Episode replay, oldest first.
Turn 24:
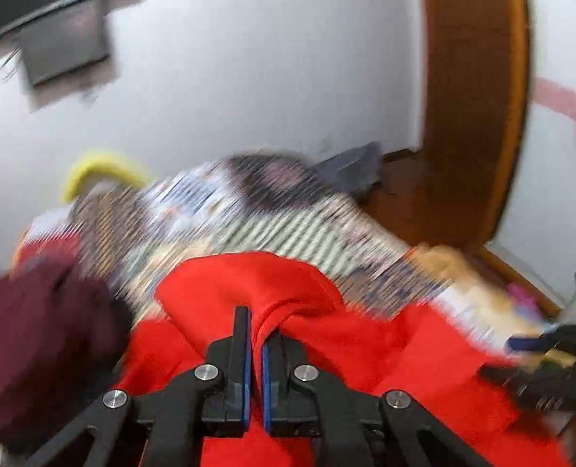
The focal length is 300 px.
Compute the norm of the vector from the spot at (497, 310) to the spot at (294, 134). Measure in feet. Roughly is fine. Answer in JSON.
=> {"answer_ft": 4}
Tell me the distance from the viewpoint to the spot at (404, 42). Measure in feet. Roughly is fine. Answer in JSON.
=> {"answer_ft": 5}
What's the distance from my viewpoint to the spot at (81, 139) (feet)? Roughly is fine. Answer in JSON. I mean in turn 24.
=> {"answer_ft": 3}
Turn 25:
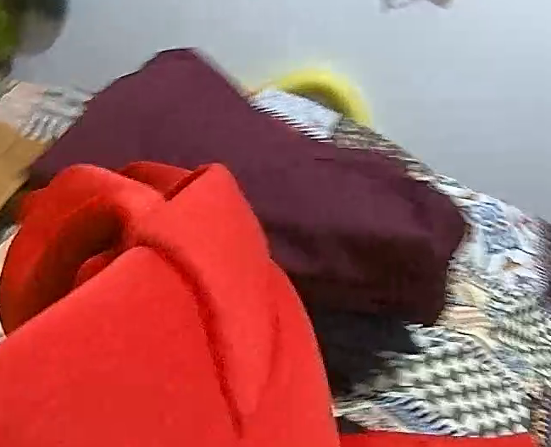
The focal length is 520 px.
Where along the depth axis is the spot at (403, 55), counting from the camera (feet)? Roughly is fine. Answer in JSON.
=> {"answer_ft": 4}
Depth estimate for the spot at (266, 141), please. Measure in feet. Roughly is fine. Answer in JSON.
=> {"answer_ft": 1}
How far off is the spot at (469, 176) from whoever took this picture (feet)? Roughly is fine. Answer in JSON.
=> {"answer_ft": 5}
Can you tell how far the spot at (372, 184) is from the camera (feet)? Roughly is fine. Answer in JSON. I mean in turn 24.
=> {"answer_ft": 5}
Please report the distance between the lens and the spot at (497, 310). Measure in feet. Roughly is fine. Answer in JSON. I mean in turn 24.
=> {"answer_ft": 1}
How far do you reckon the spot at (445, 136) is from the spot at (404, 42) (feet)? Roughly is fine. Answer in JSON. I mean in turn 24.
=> {"answer_ft": 2}
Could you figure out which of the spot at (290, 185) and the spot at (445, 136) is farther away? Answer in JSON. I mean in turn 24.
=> {"answer": "spot at (445, 136)"}
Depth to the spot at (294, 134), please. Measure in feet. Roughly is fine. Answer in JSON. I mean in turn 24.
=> {"answer_ft": 5}
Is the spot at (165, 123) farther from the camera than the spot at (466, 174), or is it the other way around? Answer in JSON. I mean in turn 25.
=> {"answer": "spot at (466, 174)"}
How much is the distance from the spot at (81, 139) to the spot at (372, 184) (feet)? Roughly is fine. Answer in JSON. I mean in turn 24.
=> {"answer_ft": 5}
